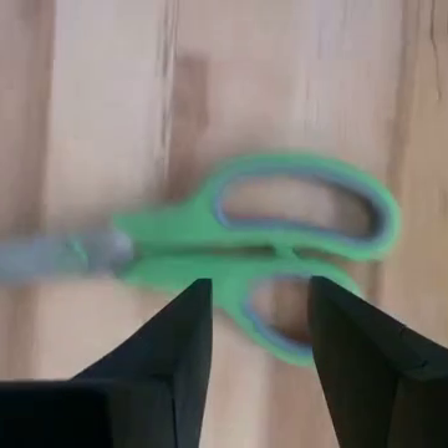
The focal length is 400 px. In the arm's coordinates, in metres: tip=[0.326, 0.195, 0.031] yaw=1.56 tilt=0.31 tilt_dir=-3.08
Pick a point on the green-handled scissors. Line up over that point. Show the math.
Green-handled scissors: at (151, 244)
Going straight down, the gripper lands at: (253, 273)
Offset right in the image ≈ -0.035 m
Offset up in the image ≈ 0.011 m
Image right, in the arm's axes = (cos(yaw), sin(yaw)) = (cos(1.56), sin(1.56)) = (0.011, 1.000)
Image up, in the arm's axes = (-sin(yaw), cos(yaw)) = (-1.000, 0.011)
Move = offset right × image right + offset up × image up = -0.035 × (0.011, 1.000) + 0.011 × (-1.000, 0.011) = (-0.011, -0.035) m
Goal = tip + move = (0.326, 0.195) + (-0.011, -0.035) = (0.315, 0.160) m
Length of the move = √((-0.011)² + (-0.035)²) = 0.037 m
Already lined up (within 0.02 m)? 0.037 ≥ 0.02, so no
